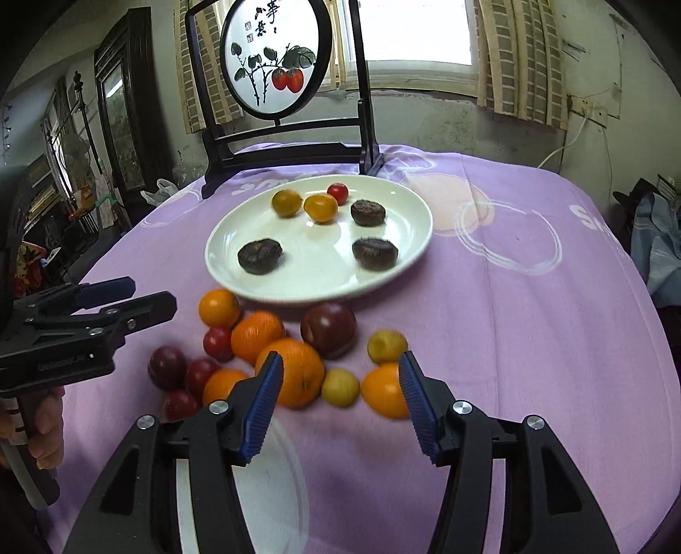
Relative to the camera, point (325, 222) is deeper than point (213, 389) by 17.7cm.
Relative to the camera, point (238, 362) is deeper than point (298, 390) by 4.6cm.
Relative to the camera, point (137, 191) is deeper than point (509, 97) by 73.3cm.
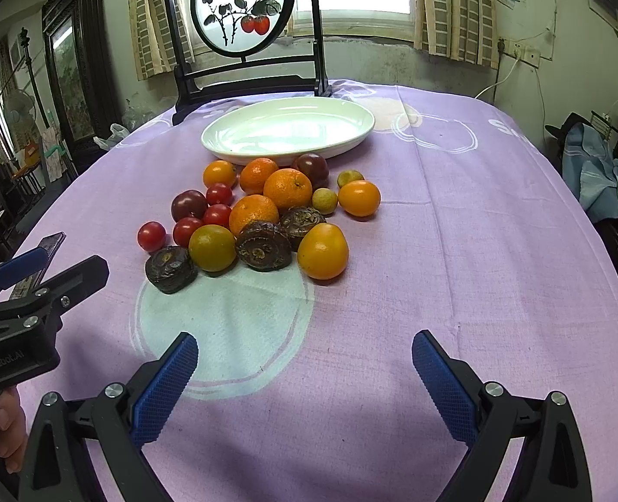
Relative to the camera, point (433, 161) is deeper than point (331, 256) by 12.3cm.
